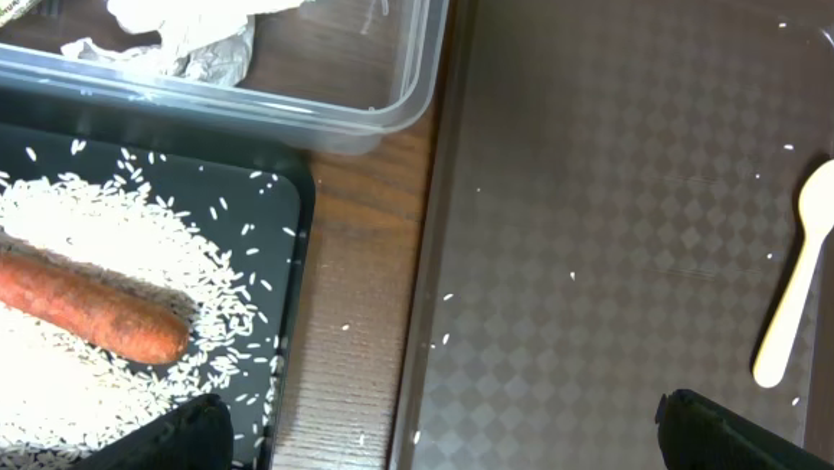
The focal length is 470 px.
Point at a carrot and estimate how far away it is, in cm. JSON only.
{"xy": [115, 320], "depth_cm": 21.1}
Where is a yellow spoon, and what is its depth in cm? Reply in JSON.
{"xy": [827, 185], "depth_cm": 31.6}
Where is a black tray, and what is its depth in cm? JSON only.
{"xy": [215, 159], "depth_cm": 24.5}
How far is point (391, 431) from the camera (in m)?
0.265
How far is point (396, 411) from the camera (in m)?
0.265
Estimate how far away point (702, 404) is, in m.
0.084
